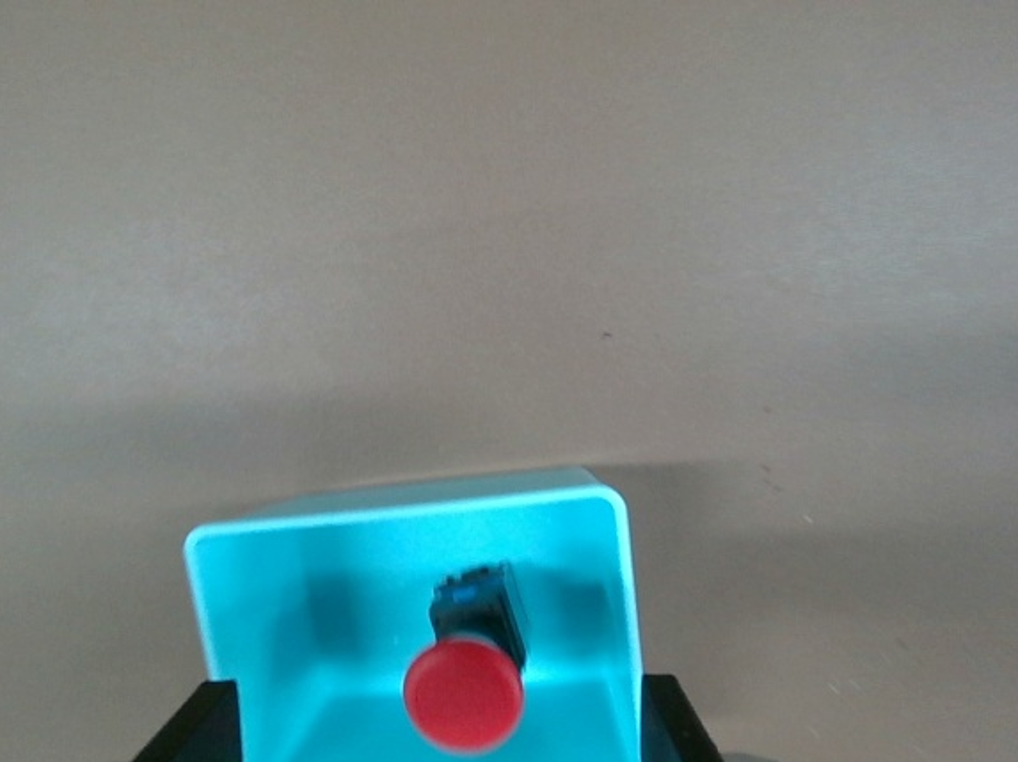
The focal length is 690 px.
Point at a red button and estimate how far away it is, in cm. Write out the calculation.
Position in the image: (464, 693)
Endpoints: (404, 695), (523, 695)
Span in the image = 523 - 404 = 119 px
True span ~ 3.8 cm
Depth = focal length * true span / span in the image = 690 * 3.8 / 119 = 22.0 cm
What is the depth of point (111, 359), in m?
0.291
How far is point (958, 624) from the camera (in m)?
0.274
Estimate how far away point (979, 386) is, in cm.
25.9
